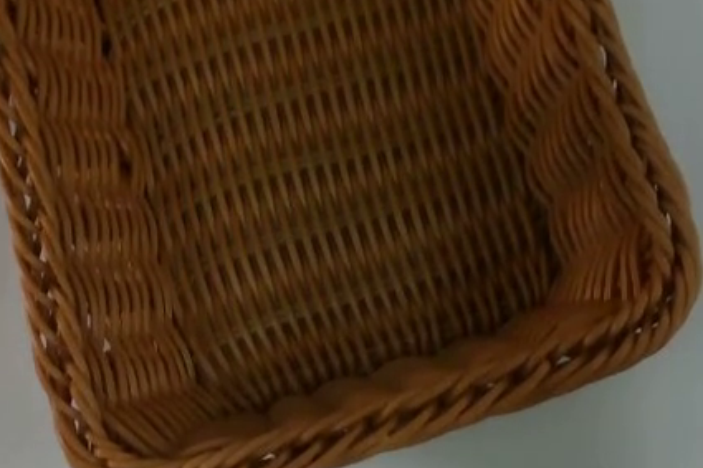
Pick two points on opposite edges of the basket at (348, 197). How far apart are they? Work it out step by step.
Actual span ~ 19.2 cm
Opposite edges: (12, 227), (641, 92)
Apparent span = sqrt((641 - 12)**2 + (227 - 92)**2) = 643 px
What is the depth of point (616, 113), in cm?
29.7
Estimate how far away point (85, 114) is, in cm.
33.7
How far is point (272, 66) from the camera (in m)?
0.359
